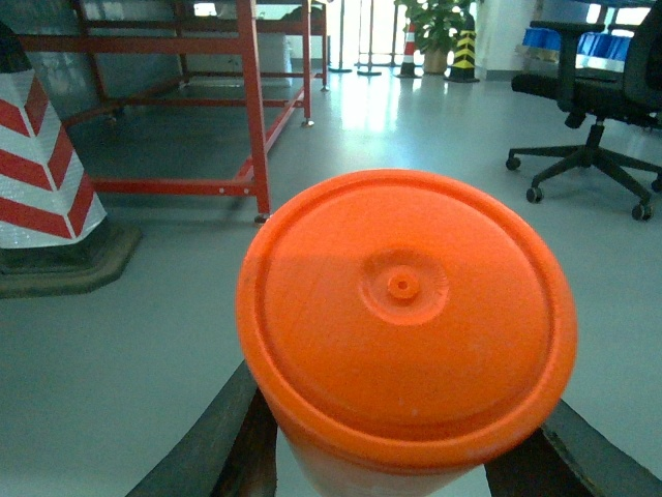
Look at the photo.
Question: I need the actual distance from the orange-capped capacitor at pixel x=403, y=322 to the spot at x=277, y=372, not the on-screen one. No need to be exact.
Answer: 2 cm.

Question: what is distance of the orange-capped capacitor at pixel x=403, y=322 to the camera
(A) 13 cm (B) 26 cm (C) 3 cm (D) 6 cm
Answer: (D)

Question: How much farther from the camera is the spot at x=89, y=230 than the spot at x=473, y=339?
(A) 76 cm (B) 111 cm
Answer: (B)

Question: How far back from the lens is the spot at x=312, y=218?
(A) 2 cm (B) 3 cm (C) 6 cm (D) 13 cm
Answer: (C)

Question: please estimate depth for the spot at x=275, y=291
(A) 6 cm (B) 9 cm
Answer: (A)

